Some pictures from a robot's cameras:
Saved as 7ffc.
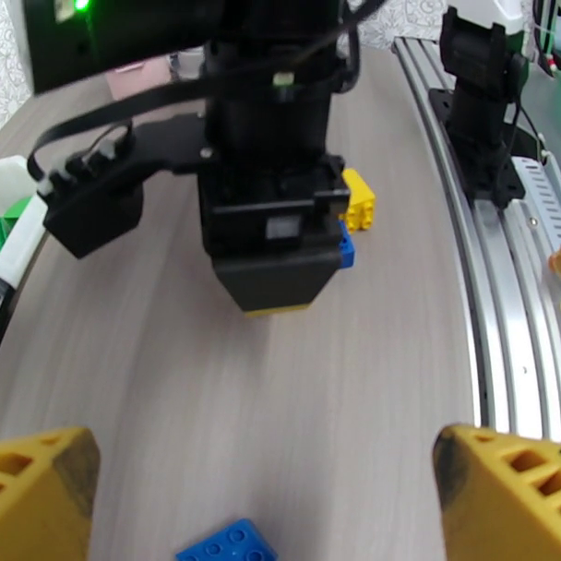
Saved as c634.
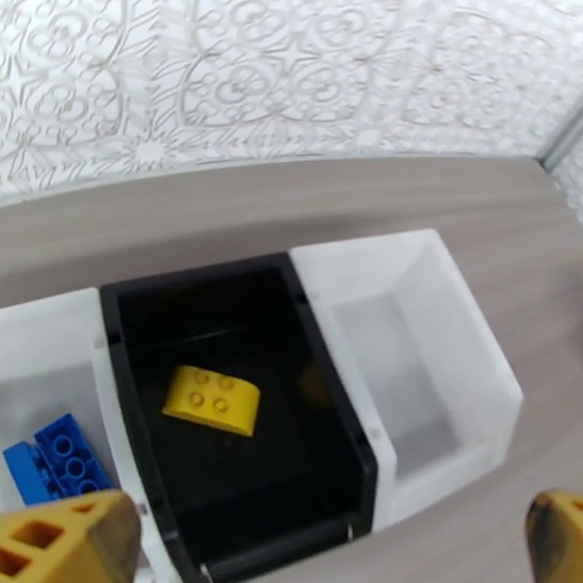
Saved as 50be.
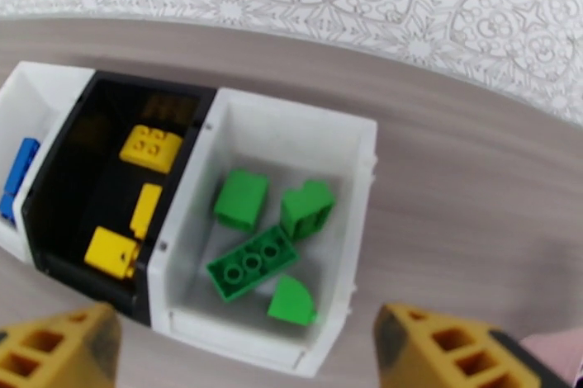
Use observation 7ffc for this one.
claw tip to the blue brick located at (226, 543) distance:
12.8 cm
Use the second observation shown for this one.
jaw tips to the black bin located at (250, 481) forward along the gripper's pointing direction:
13.6 cm
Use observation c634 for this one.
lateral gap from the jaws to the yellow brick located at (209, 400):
left 7.5 cm
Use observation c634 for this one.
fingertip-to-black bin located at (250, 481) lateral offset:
left 5.0 cm
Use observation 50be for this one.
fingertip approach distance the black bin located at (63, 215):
15.3 cm
